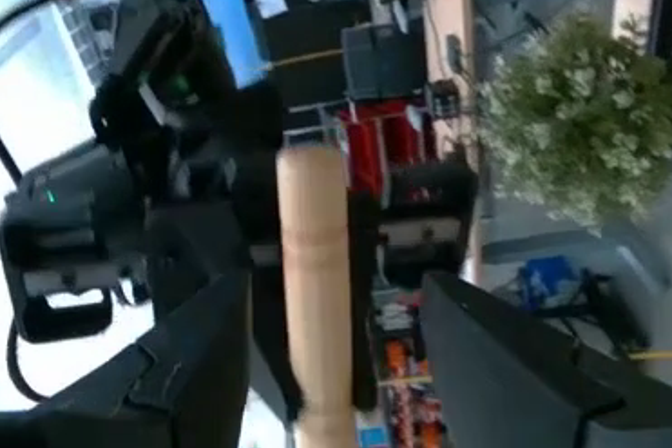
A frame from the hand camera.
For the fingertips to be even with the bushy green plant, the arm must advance 37 centimetres.
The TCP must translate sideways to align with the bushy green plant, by 22 centimetres to the right.
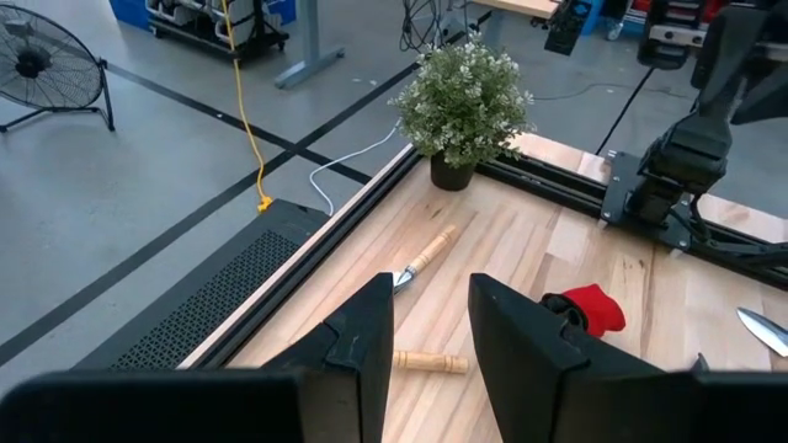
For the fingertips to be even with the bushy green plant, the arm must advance 44 centimetres.
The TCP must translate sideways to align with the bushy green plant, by 7 centimetres to the right.
